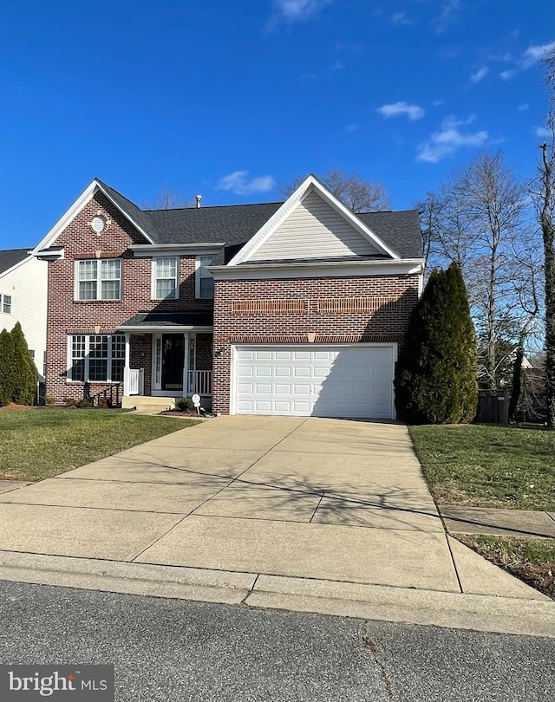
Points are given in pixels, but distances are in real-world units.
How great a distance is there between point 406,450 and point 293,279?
24.3 feet

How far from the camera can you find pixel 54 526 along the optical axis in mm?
5547

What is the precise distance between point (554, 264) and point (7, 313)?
24.1 m

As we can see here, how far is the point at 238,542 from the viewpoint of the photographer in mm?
5059

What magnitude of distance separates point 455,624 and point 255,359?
1302cm

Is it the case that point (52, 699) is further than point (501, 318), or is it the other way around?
point (501, 318)

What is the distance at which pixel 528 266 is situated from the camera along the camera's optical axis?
69.5ft

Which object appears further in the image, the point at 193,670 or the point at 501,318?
the point at 501,318

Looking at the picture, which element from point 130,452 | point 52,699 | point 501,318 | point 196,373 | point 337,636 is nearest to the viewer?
point 52,699

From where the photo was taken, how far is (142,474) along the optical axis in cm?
801

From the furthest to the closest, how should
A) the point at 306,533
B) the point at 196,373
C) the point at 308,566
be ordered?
the point at 196,373 > the point at 306,533 > the point at 308,566

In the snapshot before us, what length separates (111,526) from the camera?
5.56 m

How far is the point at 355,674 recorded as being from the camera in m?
3.04

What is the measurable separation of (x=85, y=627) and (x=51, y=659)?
384 mm

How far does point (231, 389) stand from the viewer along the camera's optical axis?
53.9 feet

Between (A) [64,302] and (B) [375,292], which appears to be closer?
(B) [375,292]

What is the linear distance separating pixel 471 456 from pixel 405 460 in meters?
1.24

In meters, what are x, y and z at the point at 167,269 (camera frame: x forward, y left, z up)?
(19.92, 4.13, 3.09)

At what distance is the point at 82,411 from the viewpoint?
16719 millimetres

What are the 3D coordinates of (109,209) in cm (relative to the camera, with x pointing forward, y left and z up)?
(2045, 649, 548)

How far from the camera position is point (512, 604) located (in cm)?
384

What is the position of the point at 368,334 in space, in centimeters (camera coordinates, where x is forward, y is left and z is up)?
(1553, -266, 50)

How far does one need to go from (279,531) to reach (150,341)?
15125 millimetres
